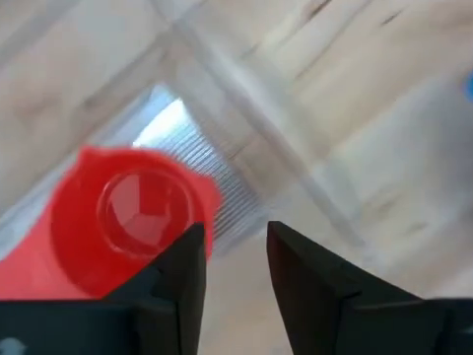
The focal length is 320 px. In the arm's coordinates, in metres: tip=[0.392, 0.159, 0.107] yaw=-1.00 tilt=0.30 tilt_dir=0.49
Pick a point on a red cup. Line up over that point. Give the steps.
Red cup: pixel (130, 198)
Going straight down, the gripper lands at: (218, 201)
Error right in the picture ≈ -0.057 m
Error up in the picture ≈ 0.003 m
Picture right, in the arm's axes = (cos(yaw), sin(yaw)) = (cos(-1.00), sin(-1.00)) = (0.540, -0.841)
Picture up, in the arm's axes = (-sin(yaw), cos(yaw)) = (0.841, 0.540)
Move = error right · picture right + error up · picture up = -0.057 · (0.540, -0.841) + 0.003 · (0.841, 0.540) = (-0.028, 0.050) m
New position = tip + move = (0.392, 0.159) + (-0.028, 0.050) = (0.364, 0.209) m
Distance to move = √((-0.028)² + 0.050²) = 0.057 m
Lined up before the move (within 0.02 m)? 0.057 ≥ 0.02, so no
